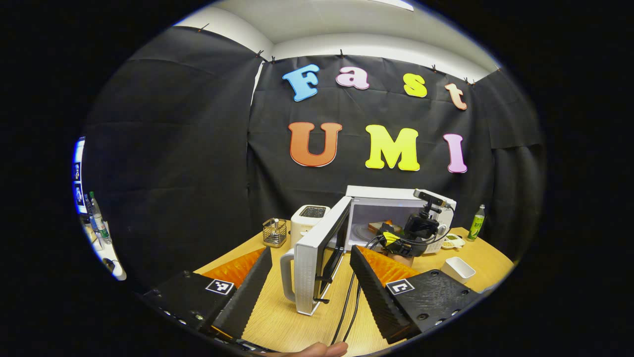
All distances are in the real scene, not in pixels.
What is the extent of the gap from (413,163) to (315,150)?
584 millimetres

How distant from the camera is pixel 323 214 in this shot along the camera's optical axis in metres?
0.526

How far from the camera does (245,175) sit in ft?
2.857

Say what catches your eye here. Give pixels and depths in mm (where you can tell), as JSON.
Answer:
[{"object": "small dish", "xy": [451, 242]}, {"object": "wire basket", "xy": [275, 232]}, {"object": "white microwave", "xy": [396, 195]}, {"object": "green bottle", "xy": [476, 222]}, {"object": "white toaster", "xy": [308, 217], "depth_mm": 483}, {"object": "sandwich", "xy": [375, 227]}]

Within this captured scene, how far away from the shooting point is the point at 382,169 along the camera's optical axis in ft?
2.744

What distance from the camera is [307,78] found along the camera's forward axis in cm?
85.2

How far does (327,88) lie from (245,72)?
55.9cm

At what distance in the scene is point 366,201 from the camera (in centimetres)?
45.3

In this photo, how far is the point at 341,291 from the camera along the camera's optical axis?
29.8 centimetres

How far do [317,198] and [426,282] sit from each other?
817mm

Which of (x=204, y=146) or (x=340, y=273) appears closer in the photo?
(x=340, y=273)

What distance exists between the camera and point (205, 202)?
2.169 ft

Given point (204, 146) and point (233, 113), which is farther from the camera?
point (233, 113)

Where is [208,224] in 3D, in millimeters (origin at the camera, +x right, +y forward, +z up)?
(-568, 669, -257)

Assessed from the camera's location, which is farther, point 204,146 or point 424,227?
point 204,146

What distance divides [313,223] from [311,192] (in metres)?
0.433

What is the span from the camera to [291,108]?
0.869 m

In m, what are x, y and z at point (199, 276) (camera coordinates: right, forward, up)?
(-0.073, 0.062, -0.068)
